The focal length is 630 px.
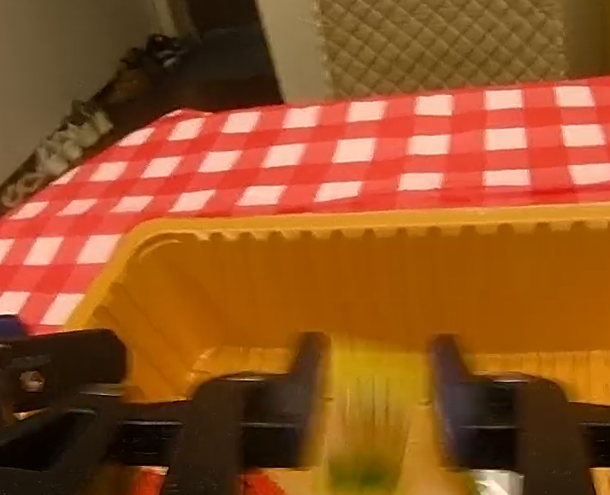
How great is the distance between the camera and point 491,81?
40.44 inches

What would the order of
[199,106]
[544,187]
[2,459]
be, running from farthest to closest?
1. [199,106]
2. [544,187]
3. [2,459]

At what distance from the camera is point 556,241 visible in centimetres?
25.0

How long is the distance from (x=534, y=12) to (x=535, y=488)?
102.3 centimetres

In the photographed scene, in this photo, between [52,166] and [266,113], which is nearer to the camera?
[266,113]

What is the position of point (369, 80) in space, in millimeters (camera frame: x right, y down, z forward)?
(110, -290, 1087)

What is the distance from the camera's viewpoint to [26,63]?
7.316 ft

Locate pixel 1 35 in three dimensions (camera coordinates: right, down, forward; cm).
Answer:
(-114.6, -75.3, 209.0)

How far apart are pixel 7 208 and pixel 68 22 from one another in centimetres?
85.4

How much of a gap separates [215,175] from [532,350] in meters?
0.283

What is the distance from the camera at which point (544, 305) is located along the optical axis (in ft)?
0.865

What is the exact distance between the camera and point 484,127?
438mm

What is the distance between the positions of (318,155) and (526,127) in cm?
15.1

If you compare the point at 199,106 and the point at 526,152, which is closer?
the point at 526,152

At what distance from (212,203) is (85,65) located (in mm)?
2412

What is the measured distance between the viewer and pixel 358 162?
1.458ft

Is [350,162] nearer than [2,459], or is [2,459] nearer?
[2,459]

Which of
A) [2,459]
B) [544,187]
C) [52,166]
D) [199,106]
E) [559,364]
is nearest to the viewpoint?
[2,459]

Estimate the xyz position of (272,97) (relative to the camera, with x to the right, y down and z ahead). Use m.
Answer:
(-0.131, -0.580, 2.437)

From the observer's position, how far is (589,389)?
0.824ft

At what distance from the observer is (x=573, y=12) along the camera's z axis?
1107 millimetres

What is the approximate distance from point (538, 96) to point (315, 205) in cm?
19.5

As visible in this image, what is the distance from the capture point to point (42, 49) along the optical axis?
2305 millimetres
